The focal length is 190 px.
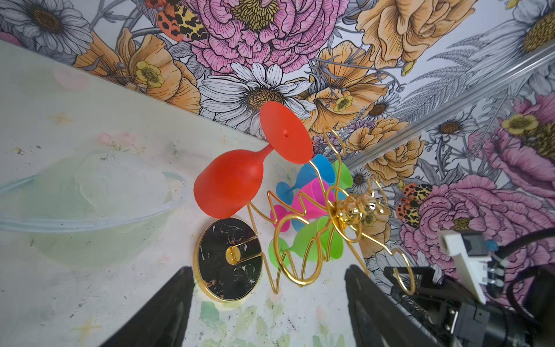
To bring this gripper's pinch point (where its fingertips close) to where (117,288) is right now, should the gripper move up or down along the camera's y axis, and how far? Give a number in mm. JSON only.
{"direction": "down", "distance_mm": 123}

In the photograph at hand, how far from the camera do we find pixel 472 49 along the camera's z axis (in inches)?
20.62

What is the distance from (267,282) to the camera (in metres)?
0.458

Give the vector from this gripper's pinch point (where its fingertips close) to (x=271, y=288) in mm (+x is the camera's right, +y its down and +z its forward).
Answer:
(2, 216, 363)

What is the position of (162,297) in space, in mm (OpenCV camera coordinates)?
(-41, 46, 74)

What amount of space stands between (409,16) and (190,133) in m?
0.572

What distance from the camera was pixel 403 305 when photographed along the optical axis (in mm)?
290

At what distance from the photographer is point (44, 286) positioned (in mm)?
258

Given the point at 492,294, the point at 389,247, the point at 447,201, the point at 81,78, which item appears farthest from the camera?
the point at 389,247

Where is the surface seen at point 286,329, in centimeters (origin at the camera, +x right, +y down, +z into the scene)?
(3.5, 34.0, 43.7)

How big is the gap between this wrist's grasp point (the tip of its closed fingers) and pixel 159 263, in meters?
0.337

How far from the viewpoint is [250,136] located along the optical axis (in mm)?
652

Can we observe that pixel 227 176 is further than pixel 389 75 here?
No

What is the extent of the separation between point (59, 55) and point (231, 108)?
368mm

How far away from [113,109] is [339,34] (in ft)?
1.704

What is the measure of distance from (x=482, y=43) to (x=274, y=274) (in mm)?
781

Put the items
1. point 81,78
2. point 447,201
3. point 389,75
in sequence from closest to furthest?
point 81,78
point 389,75
point 447,201

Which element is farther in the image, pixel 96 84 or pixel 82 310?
pixel 96 84

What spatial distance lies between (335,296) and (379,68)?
0.618m

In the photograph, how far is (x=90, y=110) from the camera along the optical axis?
385 millimetres

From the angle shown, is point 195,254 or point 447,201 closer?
point 195,254

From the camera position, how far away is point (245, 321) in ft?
1.284

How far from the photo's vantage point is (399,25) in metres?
0.446

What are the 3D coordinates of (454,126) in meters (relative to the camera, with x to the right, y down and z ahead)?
(0.640, -0.133, 0.678)

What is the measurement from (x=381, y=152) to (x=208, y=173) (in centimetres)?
81.1

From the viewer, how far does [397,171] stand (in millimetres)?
791

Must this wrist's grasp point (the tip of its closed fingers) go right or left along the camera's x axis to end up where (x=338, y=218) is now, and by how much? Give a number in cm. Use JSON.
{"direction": "right", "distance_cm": 8.3}
